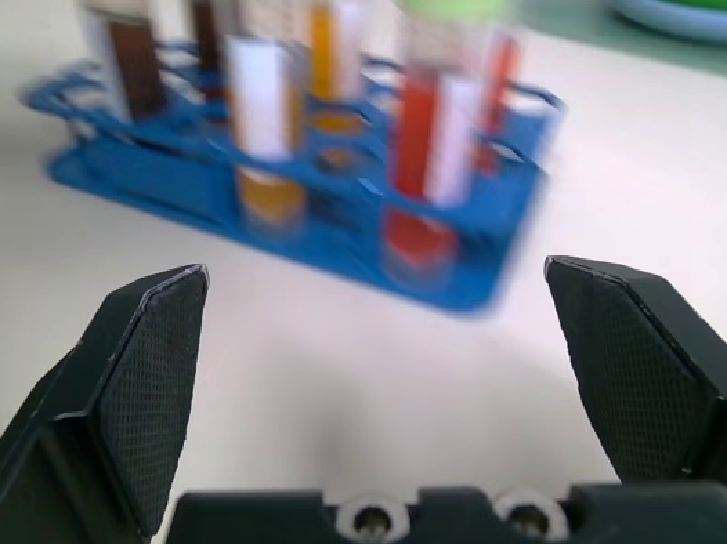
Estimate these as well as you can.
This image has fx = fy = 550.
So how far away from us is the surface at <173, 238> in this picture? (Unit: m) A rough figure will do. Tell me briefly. The surface at <173, 238> is at a depth of 0.25 m.
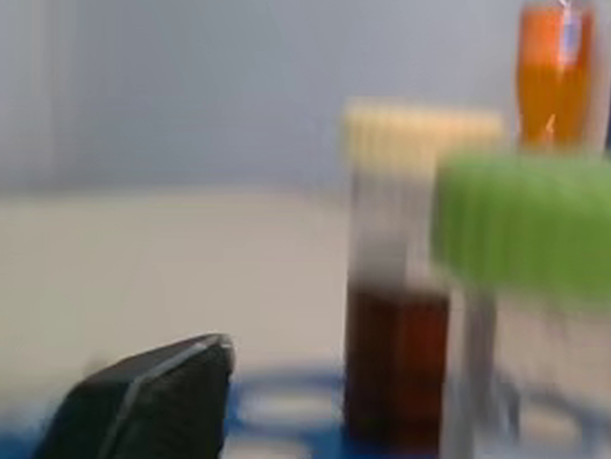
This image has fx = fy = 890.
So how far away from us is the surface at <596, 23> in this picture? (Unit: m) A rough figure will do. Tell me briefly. The surface at <596, 23> is at a depth of 0.74 m.
